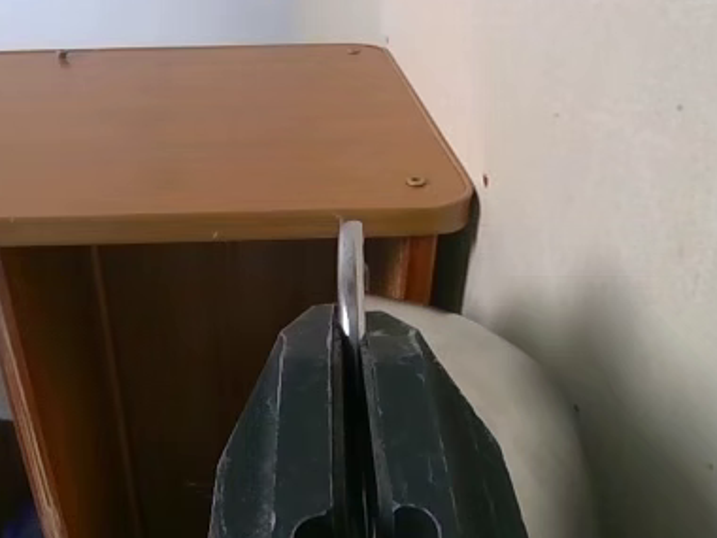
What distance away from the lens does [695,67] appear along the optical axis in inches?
5.96

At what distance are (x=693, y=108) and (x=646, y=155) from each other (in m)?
0.021

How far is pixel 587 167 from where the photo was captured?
0.662 feet

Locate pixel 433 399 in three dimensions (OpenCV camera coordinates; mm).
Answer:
(8, 14, 84)

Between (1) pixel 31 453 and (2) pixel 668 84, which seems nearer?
(2) pixel 668 84

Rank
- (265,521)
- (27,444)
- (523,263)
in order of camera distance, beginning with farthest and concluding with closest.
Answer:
(27,444) > (523,263) > (265,521)

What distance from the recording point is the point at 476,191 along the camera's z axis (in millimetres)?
307

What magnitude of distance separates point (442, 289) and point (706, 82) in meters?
0.213

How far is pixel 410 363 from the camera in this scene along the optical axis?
0.089m

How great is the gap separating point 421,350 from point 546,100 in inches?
5.96

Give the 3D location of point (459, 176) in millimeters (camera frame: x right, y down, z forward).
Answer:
(40, -38, 312)

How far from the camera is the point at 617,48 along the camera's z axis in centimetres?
18.1

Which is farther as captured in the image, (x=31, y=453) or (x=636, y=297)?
(x=31, y=453)

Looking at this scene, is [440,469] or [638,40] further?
[638,40]

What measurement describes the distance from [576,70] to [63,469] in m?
0.350

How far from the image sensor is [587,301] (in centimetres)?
20.7

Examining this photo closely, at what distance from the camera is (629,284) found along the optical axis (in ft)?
0.608

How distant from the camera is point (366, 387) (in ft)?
0.281

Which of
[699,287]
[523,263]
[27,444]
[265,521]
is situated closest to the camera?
[265,521]

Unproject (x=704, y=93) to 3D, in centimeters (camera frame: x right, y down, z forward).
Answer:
(6.5, -3.3, 14.9)

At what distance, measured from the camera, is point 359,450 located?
0.281 ft

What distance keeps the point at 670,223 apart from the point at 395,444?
11.1 cm
